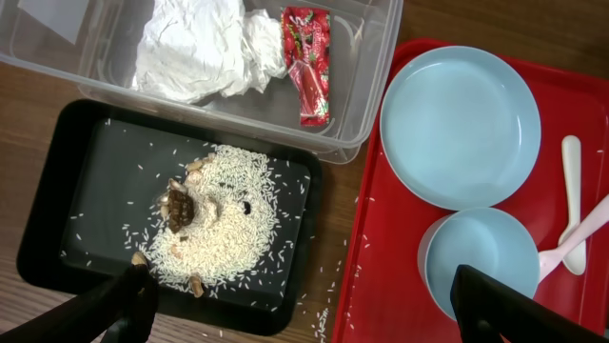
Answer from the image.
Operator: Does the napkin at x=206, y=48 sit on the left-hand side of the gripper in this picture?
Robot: yes
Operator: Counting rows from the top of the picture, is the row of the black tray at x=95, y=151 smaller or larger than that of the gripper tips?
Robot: smaller
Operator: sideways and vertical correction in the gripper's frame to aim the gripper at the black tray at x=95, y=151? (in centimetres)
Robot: left 23 centimetres, then down 6 centimetres
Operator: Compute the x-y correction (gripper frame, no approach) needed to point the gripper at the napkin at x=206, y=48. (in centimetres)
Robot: left 11 centimetres, then up 5 centimetres
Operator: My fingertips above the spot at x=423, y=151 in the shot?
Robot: no
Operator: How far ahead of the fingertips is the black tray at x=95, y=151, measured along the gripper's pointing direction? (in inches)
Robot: 9 inches
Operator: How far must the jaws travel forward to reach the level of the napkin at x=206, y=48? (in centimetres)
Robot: 28 centimetres
